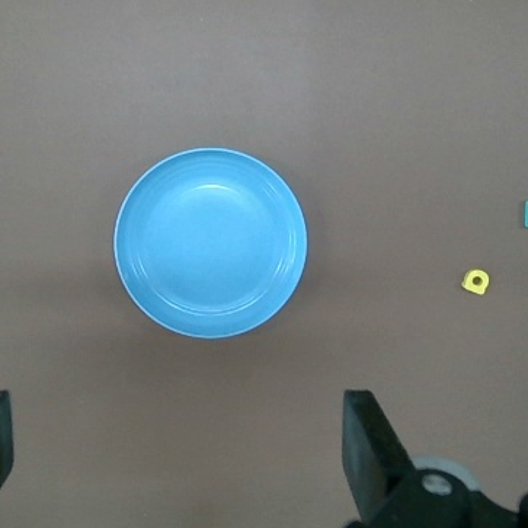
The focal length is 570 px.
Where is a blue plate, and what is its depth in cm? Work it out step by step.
Position in the image: (211, 230)
Edges: (143, 176), (278, 311)
Apparent size = sqrt((278 - 143)**2 + (311 - 176)**2) = 191 px
Physical size ~ 19.6 cm
Distance = focal length * physical size / apparent size = 570 * 19.6 / 191 = 58.5 cm
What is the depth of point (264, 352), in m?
0.61
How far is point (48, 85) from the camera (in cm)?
58.8
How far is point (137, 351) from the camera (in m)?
0.61
